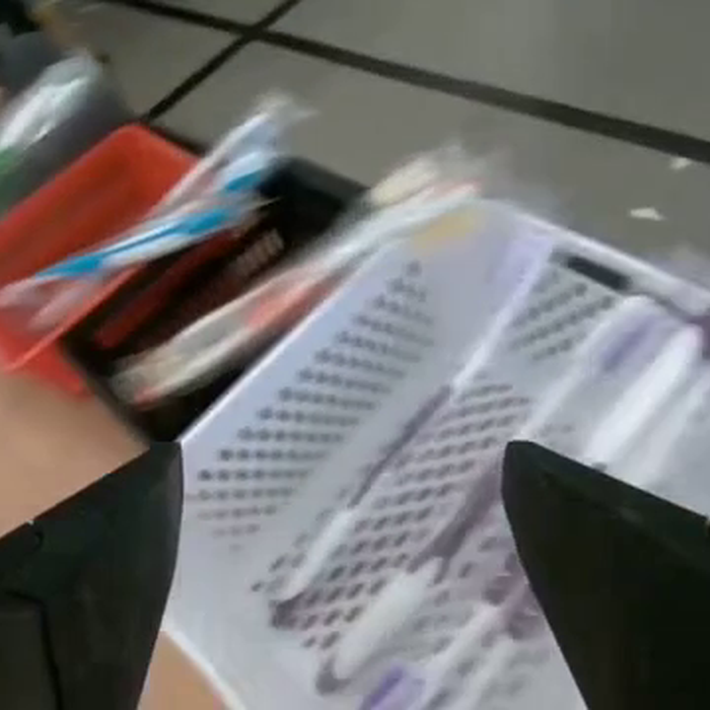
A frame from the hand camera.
Q1. How much reach is still needed along the approach axis to get level with the white toothbrushes at [653, 399] (cm)?
A1. 9.4 cm forward.

Q2. For alignment with the white toothbrushes at [653, 399], what lateral step should the arm take (cm)?
A2. 11.1 cm to the right, roughly.

